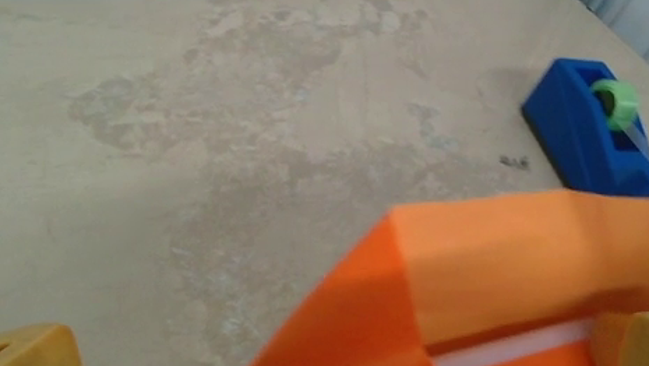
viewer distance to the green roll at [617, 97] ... 17.9 in
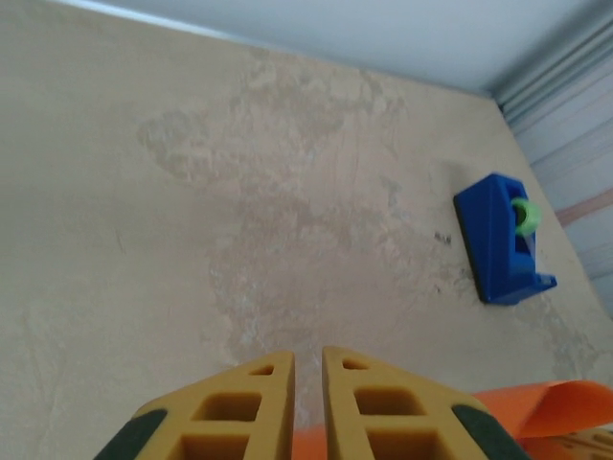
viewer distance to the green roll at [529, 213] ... 17.3 in
